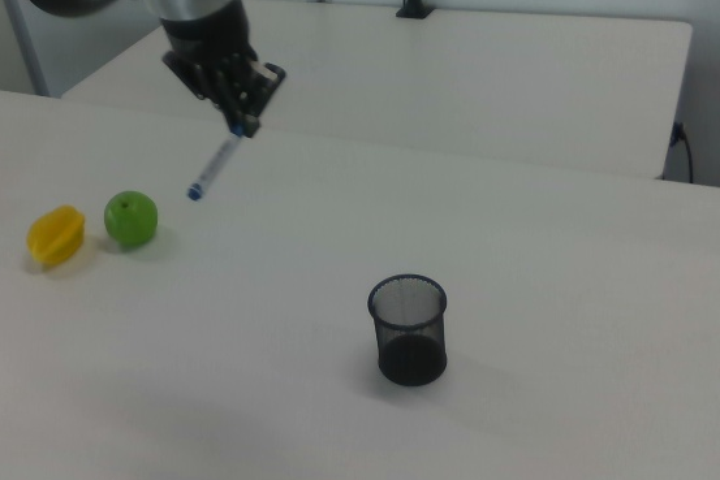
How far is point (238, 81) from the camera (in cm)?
74.0
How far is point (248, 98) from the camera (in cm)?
77.8
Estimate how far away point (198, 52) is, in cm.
69.3
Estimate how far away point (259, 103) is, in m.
0.748
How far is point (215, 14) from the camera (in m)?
0.673
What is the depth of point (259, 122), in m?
0.806
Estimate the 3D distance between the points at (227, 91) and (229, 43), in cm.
6.9
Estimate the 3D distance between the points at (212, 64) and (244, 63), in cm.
3.9
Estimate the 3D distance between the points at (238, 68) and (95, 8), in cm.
17.4
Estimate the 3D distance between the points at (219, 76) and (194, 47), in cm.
5.2
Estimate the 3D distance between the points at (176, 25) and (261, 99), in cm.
11.2
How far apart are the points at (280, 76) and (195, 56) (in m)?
0.082
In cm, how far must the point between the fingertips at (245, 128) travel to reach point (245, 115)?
3.6
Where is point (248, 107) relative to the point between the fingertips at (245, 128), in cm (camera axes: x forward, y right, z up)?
-4.8, 0.6, 1.8
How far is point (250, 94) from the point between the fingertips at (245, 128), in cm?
5.3
